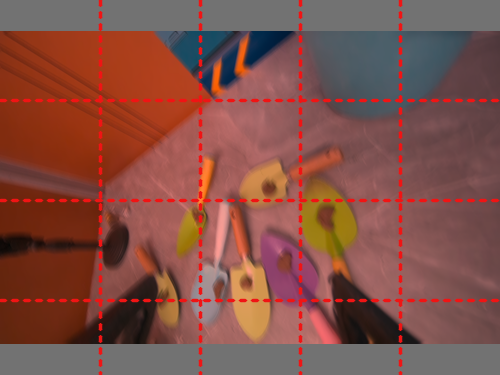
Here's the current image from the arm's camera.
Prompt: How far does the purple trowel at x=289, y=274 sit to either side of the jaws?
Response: That's 67 mm to the right.

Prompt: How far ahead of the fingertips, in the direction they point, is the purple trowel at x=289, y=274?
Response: Close to 118 mm.

